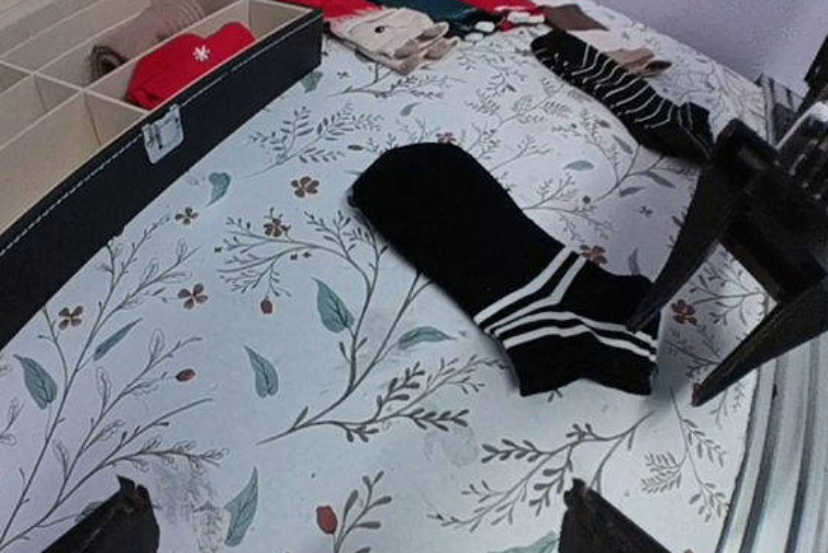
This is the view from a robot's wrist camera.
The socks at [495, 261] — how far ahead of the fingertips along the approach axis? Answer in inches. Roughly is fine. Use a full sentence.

The gripper's remaining advance to be level with the socks at [495, 261] is 7 in.

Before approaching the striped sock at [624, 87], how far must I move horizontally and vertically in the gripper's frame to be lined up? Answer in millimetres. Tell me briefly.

Move 237 mm to the right and 56 mm up.

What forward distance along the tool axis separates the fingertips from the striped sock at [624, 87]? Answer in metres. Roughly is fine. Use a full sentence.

The forward distance from the fingertips along the tool axis to the striped sock at [624, 87] is 0.36 m.

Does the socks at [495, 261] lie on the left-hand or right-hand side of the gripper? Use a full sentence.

With respect to the fingers, the socks at [495, 261] is located on the right.

